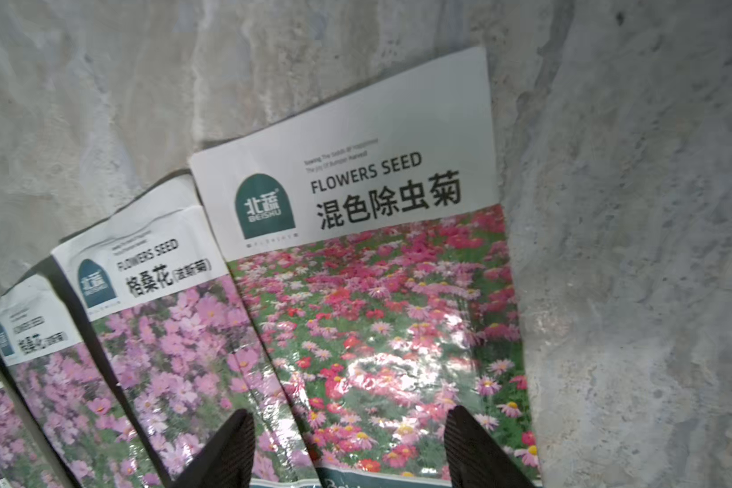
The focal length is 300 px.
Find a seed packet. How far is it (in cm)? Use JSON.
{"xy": [351, 201], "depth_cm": 11.4}
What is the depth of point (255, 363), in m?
0.149
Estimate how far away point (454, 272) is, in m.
0.109
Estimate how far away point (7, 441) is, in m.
0.249
